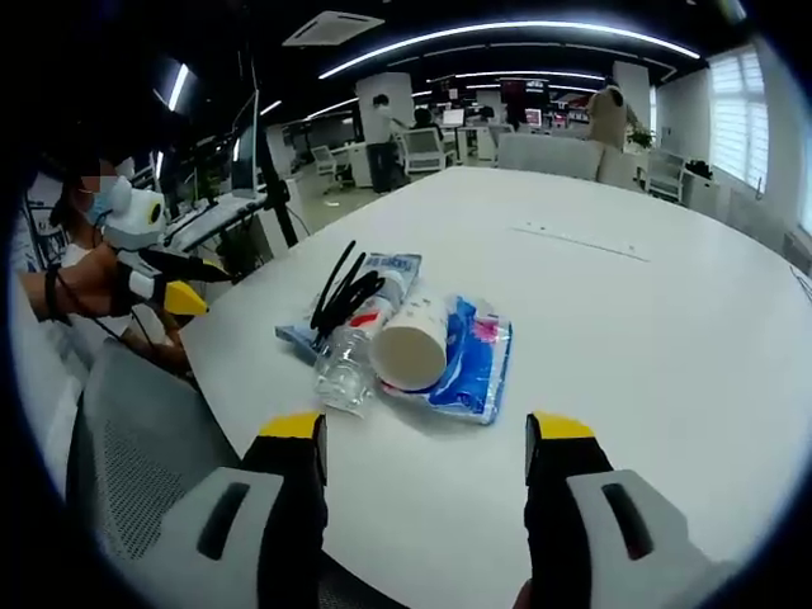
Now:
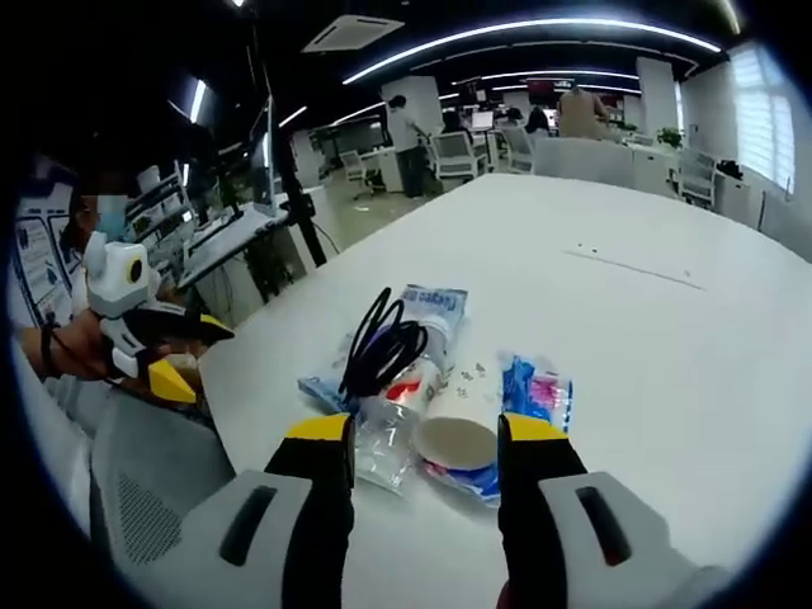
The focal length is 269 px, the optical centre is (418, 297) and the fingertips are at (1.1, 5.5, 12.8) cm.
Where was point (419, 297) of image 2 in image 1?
[381, 262]
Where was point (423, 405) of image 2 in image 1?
[379, 331]
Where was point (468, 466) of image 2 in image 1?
[421, 385]
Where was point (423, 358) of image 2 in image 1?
[380, 296]
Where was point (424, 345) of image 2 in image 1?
[381, 286]
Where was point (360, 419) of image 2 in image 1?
[327, 354]
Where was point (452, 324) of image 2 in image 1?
[407, 281]
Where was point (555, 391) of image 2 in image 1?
[496, 330]
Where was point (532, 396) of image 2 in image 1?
[475, 333]
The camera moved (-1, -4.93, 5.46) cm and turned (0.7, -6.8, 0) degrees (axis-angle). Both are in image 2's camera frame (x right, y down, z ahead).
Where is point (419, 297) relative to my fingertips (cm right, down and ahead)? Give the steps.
Same point in image 1: (381, 262)
Lens distortion: small
With the camera's turn undone = (381, 262) rotated by (-0.7, 6.8, 0) degrees = (413, 266)
Shift in y = 266 - 297 = -31 px
Pixels from centre = 266 - 297 = -31 px
Depth = (focal length * move down - pixels from centre * move ahead) / shift = (269 * (-4.93) - (-31) * 5.46) / (-31) = (-1326.17 - (-169.26)) / (-31) = -1156.91 / (-31) = 37.3 cm
Right of the camera = (x - centre x) * depth / focal length = (419 - 418) * 37.3 / 269 = 0.1 cm
Down from the camera = (y - centre y) * depth / focal length = (297 - 297) * 37.3 / 269 = 0.0 cm
Offset = (right, down, depth) - fingertips = (0.1, 0.0, 37.3) - (1.1, 5.5, 12.8) = (-1.0, -5.5, 24.5) cm
If I closed now, would that point be between the fingertips? no
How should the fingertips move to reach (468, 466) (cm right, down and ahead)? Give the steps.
Same point in image 1: (421, 385)
Lens distortion: too large to triangulate
Depth ≈ 17.3 cm
Right of the camera ≈ 3.8 cm
Down from the camera ≈ 12.9 cm
Offset = (right, down, depth) - fingertips = (3.8, 12.9, 17.3) - (1.1, 5.5, 12.8) = (2.7, 7.4, 4.5) cm
If I closed now, would that point be between the fingertips? no
